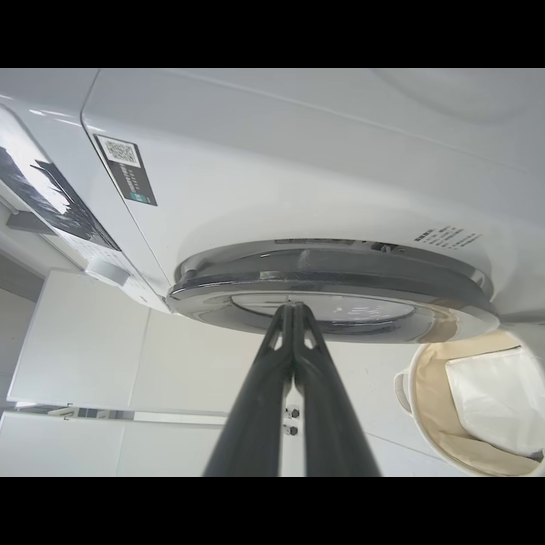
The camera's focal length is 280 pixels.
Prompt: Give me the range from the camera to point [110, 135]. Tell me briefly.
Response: 170 millimetres from the camera.

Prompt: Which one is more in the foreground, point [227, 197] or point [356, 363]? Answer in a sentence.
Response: Point [227, 197] is nearer.

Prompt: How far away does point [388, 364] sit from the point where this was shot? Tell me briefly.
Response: About 920 millimetres.

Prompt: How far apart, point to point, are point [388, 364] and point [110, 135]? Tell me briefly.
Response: Roughly 977 millimetres.

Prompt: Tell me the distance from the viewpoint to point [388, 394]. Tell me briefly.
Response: Roughly 883 millimetres from the viewpoint.

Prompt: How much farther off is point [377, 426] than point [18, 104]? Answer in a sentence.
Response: Point [377, 426] sits 735 millimetres further back.

